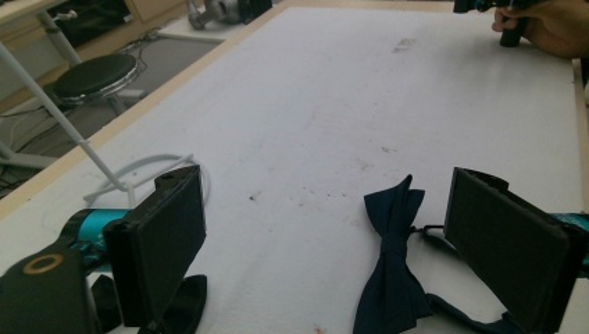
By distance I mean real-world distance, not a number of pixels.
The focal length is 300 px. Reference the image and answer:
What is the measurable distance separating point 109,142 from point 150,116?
0.065 m

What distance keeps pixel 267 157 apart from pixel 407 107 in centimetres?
17.7

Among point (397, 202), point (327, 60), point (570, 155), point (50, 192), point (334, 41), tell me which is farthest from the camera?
point (334, 41)

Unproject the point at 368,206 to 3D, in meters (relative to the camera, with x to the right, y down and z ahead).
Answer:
(0.062, 0.033, 0.251)

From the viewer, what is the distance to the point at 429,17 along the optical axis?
52.8 centimetres

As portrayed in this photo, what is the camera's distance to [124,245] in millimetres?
62

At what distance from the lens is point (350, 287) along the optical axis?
0.221 meters

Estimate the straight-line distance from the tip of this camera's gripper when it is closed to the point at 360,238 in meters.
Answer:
0.151

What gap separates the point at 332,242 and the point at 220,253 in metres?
0.096

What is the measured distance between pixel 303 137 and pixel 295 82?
12.4 centimetres

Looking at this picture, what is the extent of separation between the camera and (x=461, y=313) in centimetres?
19.0

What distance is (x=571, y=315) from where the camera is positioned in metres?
0.191

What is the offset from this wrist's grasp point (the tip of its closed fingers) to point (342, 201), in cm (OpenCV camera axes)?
(3.4, 2.4, 16.4)

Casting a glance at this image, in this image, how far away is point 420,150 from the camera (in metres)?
0.307

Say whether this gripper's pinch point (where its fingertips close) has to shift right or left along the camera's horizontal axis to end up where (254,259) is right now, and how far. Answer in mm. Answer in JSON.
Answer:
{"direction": "left", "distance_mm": 42}

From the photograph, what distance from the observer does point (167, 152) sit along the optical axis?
1.201ft

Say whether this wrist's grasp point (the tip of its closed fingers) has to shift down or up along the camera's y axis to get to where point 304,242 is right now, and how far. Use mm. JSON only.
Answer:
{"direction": "down", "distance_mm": 56}

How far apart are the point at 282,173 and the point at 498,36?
1.302 feet

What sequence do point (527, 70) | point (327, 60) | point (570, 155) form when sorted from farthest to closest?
point (327, 60) → point (527, 70) → point (570, 155)

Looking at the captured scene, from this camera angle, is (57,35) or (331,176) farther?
(57,35)

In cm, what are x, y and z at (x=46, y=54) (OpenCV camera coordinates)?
(-127.8, -57.6, 154.0)

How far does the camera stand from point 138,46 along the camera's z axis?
2438 millimetres

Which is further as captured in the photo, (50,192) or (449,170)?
(50,192)

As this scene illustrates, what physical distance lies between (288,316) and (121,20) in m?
2.892

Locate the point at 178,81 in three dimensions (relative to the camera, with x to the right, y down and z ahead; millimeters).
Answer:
(-208, -153, 539)

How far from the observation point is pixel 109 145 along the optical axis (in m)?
0.395

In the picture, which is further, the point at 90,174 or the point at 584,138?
the point at 90,174
